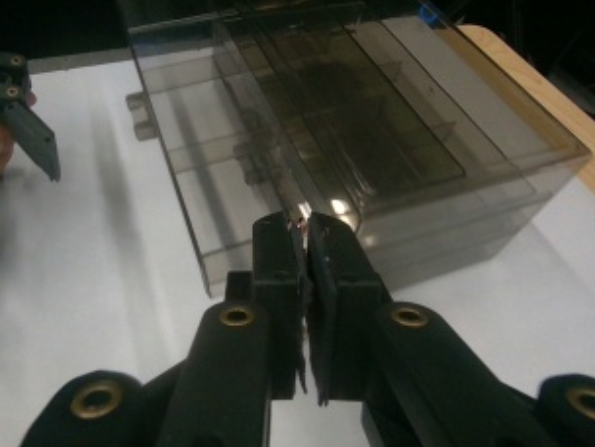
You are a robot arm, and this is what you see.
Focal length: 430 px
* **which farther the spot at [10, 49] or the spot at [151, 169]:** spot at [10, 49]
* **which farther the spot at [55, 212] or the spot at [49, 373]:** spot at [55, 212]
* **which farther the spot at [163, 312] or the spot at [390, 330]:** spot at [163, 312]
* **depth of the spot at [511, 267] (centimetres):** 31
